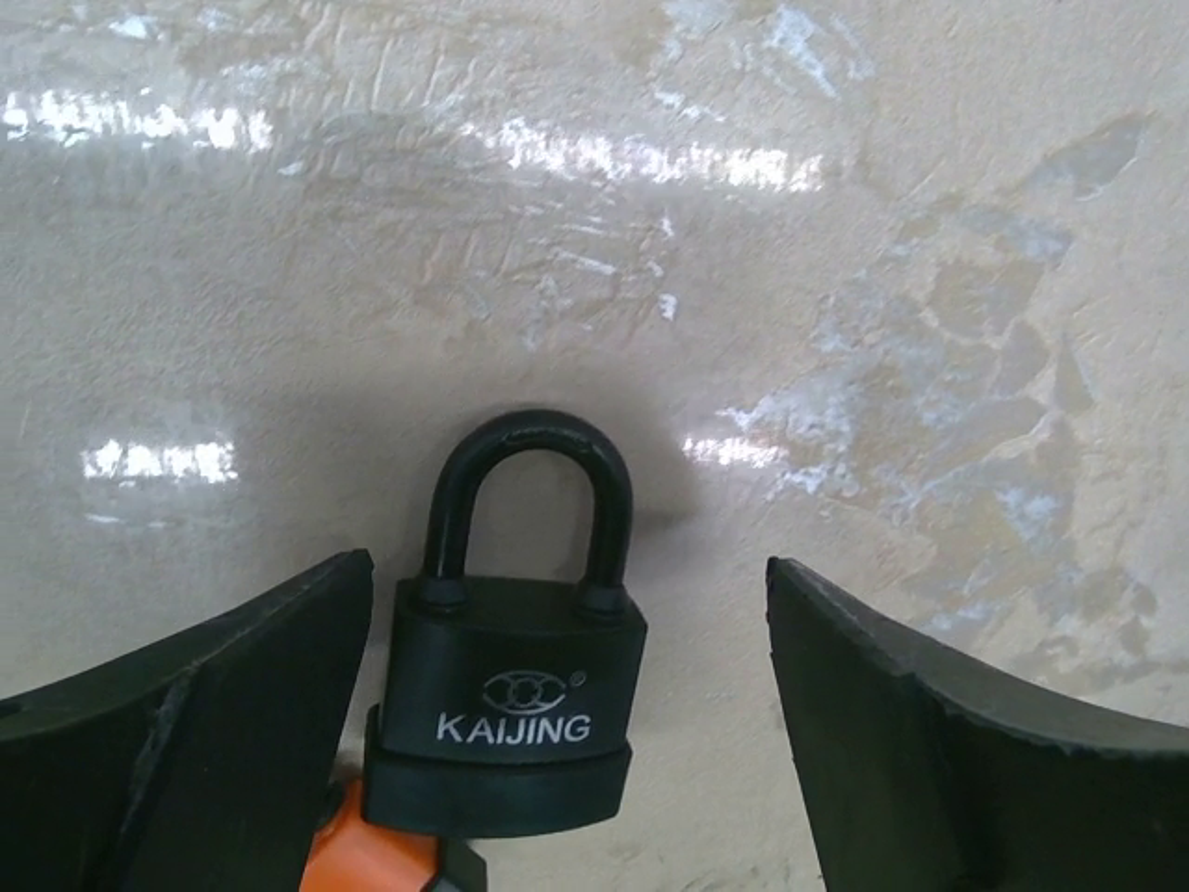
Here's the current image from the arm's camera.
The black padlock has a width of 0.051 m.
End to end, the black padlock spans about 0.089 m.
